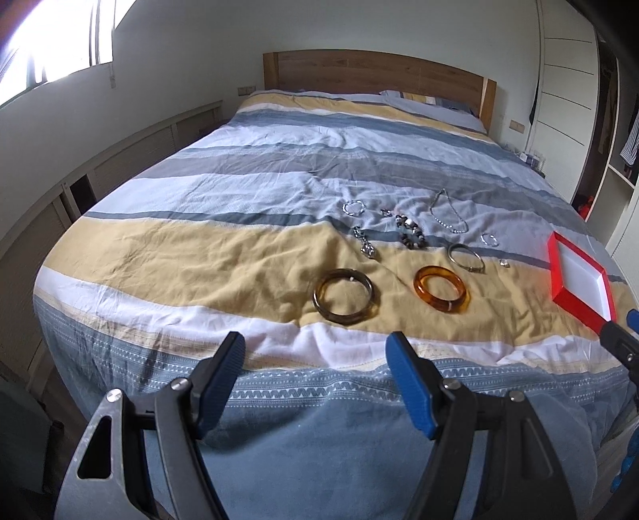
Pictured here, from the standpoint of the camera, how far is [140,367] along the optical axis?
0.683ft

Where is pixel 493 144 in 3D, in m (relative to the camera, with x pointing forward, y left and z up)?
(1.046, -1.065, 0.750)

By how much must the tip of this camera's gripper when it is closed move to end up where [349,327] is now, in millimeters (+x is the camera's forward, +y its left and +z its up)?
(132, -37, -28)

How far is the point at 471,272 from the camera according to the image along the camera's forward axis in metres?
0.325

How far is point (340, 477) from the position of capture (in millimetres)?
128

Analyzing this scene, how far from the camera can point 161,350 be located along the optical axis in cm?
22.6

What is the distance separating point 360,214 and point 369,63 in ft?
5.663

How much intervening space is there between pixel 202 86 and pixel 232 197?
1.782 m

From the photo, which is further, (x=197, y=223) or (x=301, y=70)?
(x=301, y=70)

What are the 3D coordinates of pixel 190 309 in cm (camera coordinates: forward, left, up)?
(26.6, 15.1, -4.8)

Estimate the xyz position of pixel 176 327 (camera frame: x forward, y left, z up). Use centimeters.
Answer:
(24.7, 16.2, -6.7)

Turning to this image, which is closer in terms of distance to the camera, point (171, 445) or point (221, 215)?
point (171, 445)

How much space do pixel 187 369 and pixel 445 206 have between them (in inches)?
20.96

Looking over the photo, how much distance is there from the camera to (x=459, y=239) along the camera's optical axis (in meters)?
0.381

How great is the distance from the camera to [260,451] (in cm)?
15.2

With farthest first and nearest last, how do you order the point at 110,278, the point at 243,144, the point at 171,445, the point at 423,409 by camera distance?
1. the point at 243,144
2. the point at 110,278
3. the point at 423,409
4. the point at 171,445

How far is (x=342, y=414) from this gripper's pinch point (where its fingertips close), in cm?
9.0

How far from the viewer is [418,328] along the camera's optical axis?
0.251 meters

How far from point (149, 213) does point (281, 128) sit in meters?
0.716

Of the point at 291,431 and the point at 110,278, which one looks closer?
the point at 291,431

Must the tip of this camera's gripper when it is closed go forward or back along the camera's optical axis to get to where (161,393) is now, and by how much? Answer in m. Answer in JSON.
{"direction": "back", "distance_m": 0.071}

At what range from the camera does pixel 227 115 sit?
5.965ft

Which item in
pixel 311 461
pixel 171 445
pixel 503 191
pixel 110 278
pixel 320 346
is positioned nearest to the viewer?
pixel 171 445

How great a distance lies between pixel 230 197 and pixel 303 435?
0.436m

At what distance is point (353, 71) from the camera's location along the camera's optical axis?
1.385 m

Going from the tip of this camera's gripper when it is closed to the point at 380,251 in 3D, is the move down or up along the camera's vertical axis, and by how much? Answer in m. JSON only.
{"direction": "up", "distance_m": 0.062}

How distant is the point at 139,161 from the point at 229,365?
1.606 metres
